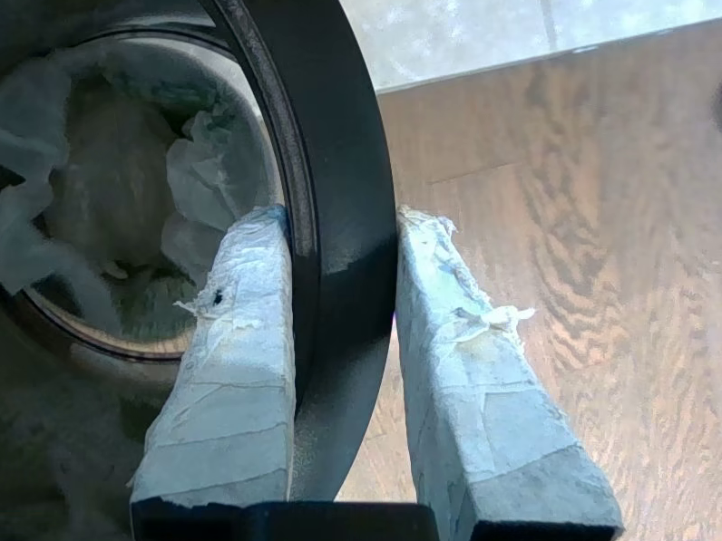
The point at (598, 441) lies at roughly 87 centimeters from the camera.
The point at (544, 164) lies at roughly 84 centimeters from the camera.
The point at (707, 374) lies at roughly 94 centimeters from the camera.
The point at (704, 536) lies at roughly 96 centimeters from the camera.
